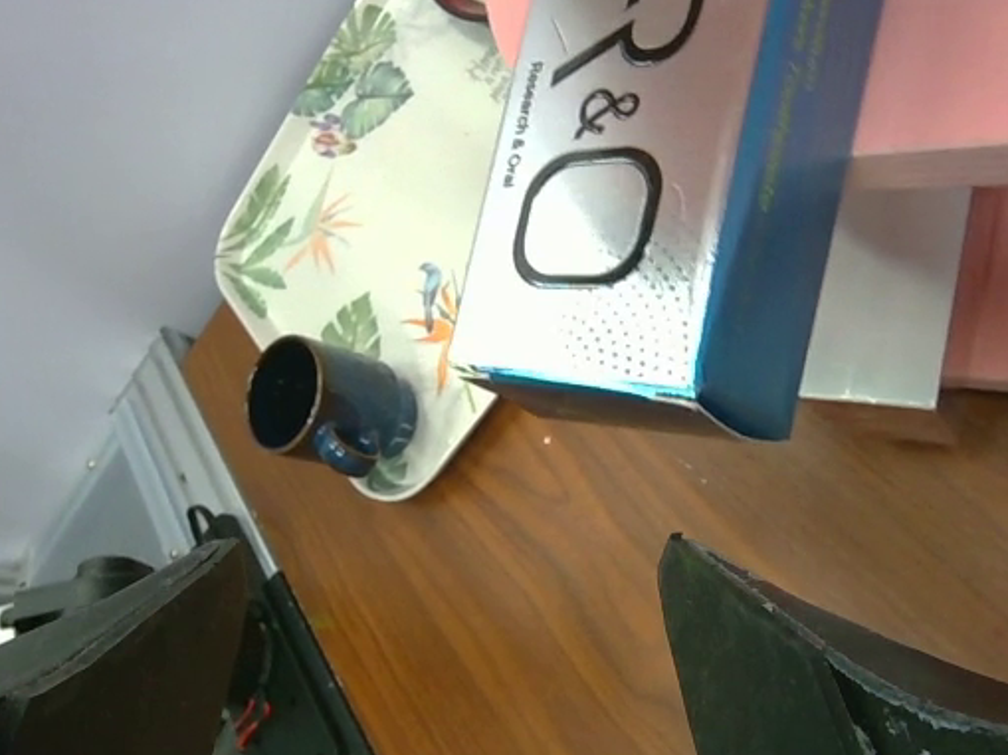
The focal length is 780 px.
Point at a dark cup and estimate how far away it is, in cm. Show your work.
Location: (333, 407)
Edge pixels: (249, 382), (413, 434)
Size in the image = √((413 − 249)² + (434 − 382)²) = 172 px
Physical size ≈ 9.5 cm
Distance from the camera = focal length × physical size ÷ size in the image = 780 × 9.5 ÷ 172 = 43.1 cm
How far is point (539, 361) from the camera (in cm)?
12.8
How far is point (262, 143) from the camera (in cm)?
58.6
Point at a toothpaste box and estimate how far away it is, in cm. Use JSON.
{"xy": [650, 250], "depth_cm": 11.9}
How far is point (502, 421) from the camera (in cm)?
42.1
